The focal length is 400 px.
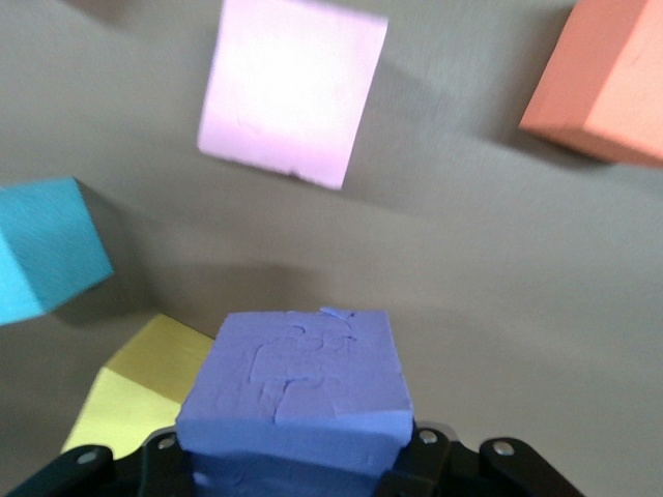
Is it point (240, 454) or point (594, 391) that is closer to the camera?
point (240, 454)

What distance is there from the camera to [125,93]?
20.9cm

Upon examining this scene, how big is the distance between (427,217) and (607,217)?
99mm

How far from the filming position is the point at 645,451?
0.857ft

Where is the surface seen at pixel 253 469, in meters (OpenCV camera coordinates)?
(-0.022, 0.060, 0.108)

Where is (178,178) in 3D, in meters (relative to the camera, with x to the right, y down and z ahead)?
(-0.086, -0.040, 0.221)

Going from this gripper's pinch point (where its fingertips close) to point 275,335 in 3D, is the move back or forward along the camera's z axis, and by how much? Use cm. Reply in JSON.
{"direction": "back", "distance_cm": 2.1}

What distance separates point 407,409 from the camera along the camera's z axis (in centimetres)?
10.5

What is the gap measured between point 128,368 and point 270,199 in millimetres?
111

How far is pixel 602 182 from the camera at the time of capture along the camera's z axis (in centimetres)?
21.4

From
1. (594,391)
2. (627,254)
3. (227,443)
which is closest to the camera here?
(227,443)

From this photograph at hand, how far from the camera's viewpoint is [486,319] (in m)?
0.238

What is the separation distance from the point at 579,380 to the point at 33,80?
35.7cm

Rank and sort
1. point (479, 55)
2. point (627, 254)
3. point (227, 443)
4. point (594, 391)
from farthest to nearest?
1. point (594, 391)
2. point (627, 254)
3. point (479, 55)
4. point (227, 443)

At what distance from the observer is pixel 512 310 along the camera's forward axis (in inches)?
9.30

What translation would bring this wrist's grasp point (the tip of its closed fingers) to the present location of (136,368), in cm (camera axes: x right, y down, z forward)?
(-8.6, -0.2, 3.2)

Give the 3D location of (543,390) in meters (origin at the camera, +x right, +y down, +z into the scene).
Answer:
(0.132, 0.089, 0.251)

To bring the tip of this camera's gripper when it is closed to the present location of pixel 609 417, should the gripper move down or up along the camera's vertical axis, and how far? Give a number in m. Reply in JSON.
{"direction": "down", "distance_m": 0.048}

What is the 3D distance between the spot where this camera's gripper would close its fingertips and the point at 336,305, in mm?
81

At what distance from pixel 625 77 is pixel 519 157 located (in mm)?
68

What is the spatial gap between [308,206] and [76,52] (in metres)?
0.142

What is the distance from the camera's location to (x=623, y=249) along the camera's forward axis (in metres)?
0.224

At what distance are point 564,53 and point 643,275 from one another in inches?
5.31

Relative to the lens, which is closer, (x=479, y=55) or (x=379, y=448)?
(x=379, y=448)

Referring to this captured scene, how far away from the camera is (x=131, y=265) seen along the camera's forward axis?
23.6cm

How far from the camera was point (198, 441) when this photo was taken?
0.106m

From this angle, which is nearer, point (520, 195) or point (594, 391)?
point (520, 195)
